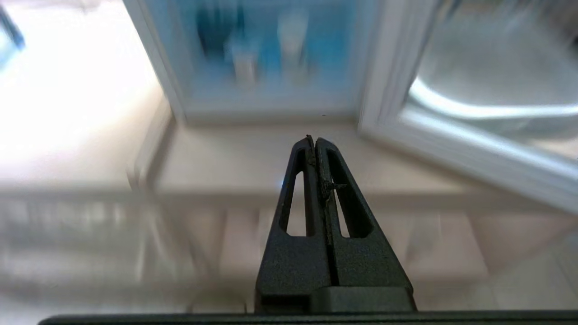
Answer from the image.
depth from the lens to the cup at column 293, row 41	0.50 m.
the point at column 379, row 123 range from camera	0.48 m.
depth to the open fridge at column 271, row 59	0.57 m.
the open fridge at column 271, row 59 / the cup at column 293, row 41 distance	0.08 m.
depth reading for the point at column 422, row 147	0.48 m.
